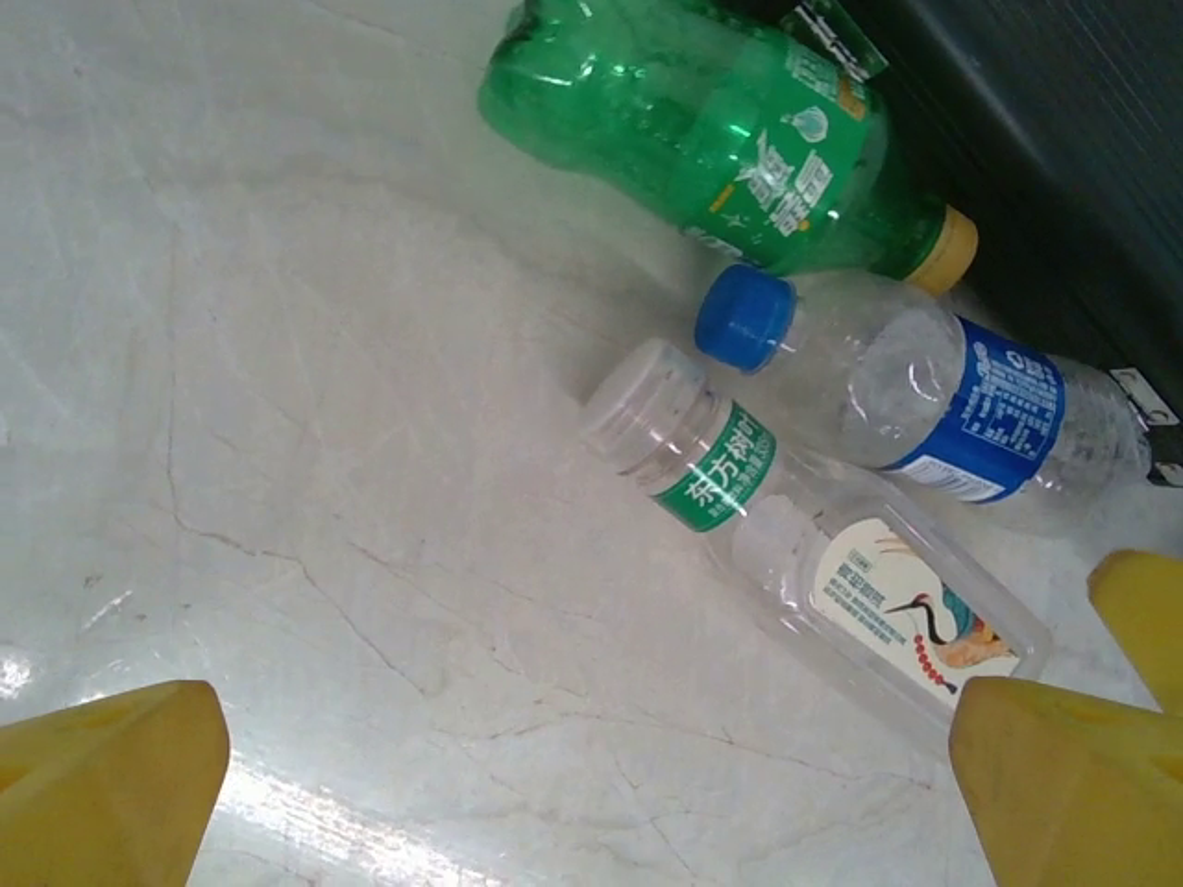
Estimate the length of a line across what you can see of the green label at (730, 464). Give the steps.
Actual size ≈ 3.7 cm
Opposite edges: (683, 521), (763, 426)
Size in pixels = sqrt((763 - 683)^2 + (521 - 426)^2) = 124 px
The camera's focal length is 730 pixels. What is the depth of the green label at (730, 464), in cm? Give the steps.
Depth = focal length * actual size / size in pixels = 730 * 3.7 / 124 = 21.8 cm
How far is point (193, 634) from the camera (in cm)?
21.2
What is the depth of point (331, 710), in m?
0.225
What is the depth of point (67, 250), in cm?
19.7
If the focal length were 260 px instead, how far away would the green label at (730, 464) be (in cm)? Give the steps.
Depth = focal length * actual size / size in pixels = 260 * 3.7 / 124 = 7.8 cm
